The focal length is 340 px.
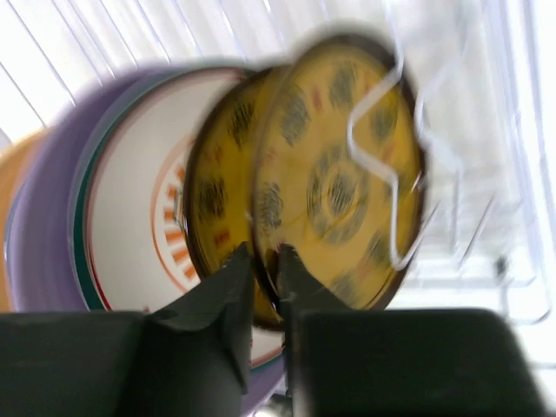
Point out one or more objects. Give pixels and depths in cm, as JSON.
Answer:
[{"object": "lavender plate", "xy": [36, 244], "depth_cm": 13.0}, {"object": "gold-brown patterned plate", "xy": [339, 174], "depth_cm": 18.3}]

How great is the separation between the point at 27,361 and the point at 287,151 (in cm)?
13.5

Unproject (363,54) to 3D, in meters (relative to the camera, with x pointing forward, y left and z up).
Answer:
(0.177, -0.044, 0.083)

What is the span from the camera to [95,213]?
15.4 centimetres

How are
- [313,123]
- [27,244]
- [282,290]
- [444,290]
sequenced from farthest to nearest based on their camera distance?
[444,290] > [313,123] > [27,244] > [282,290]

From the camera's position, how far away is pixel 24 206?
4.92 inches

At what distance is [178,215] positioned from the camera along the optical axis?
0.617 ft

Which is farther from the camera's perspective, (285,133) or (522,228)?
(522,228)

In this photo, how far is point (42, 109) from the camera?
0.38m

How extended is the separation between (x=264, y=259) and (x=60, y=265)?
0.09 m

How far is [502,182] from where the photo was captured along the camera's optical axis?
21.5 centimetres

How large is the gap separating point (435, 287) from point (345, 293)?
0.13 metres

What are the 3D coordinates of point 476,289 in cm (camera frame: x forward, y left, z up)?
(26.9, -15.6, -6.1)

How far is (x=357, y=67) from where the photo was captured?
6.98 inches

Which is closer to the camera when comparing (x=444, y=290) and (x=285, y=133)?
(x=285, y=133)

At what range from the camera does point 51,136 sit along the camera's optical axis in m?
0.13

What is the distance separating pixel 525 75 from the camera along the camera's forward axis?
0.589 feet

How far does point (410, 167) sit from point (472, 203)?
58mm
